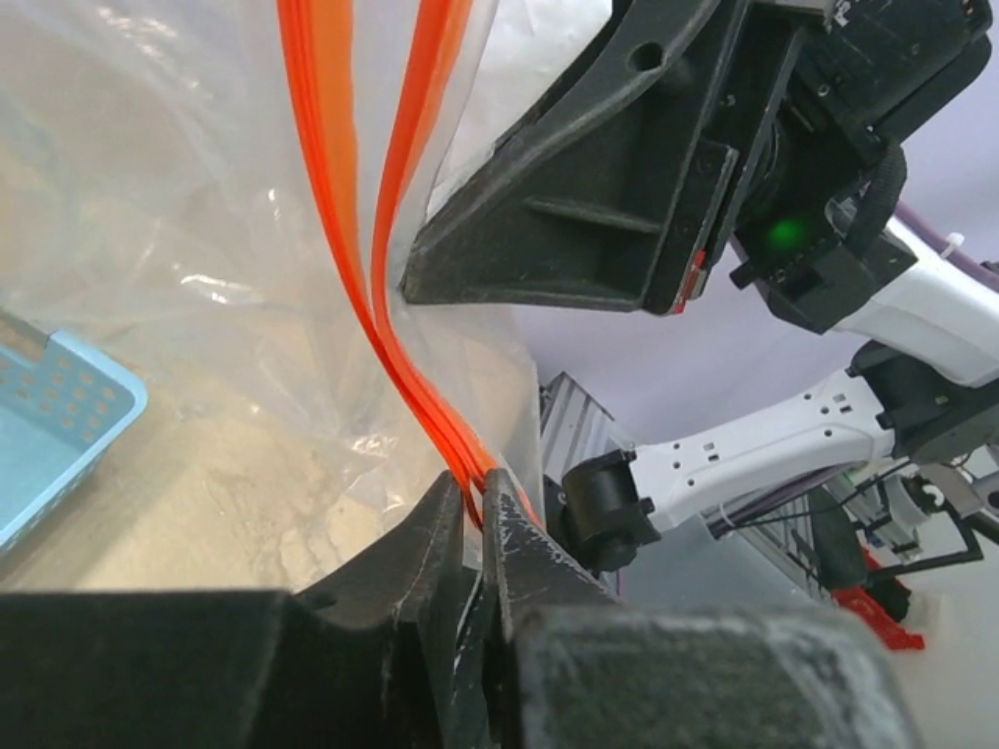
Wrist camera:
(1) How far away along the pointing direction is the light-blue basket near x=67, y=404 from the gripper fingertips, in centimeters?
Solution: 15.9 cm.
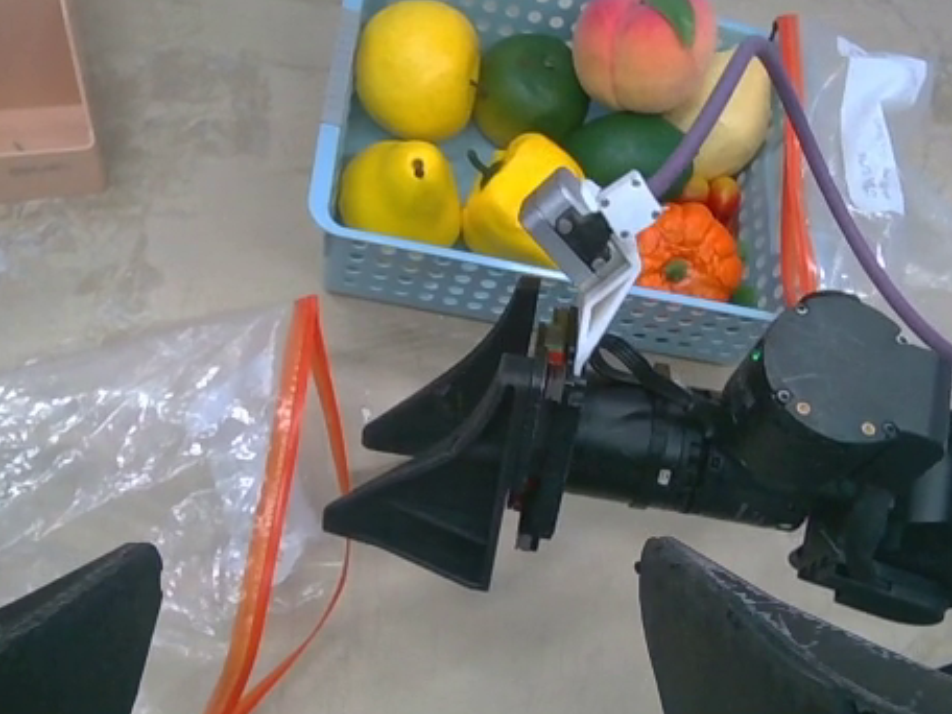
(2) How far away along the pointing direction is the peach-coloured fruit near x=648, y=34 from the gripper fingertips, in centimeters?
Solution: 37.2 cm.
